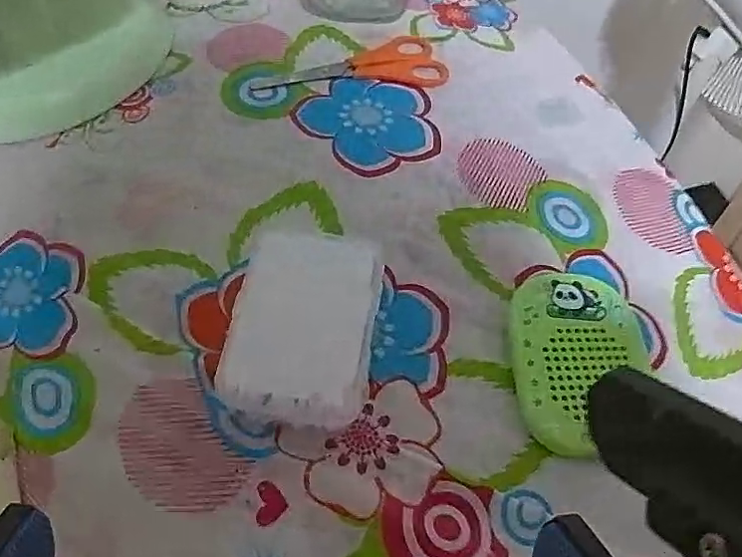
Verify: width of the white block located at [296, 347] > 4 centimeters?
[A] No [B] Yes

B

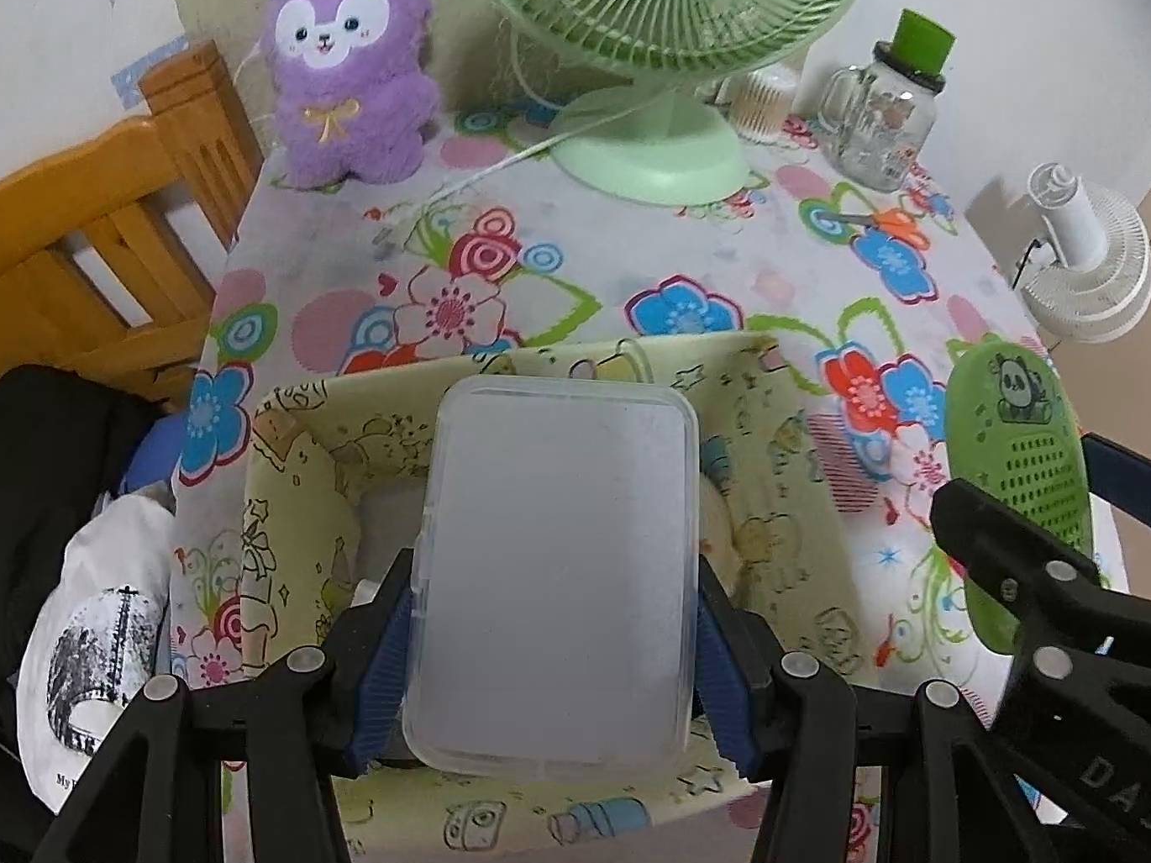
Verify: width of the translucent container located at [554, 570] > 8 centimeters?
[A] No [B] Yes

A

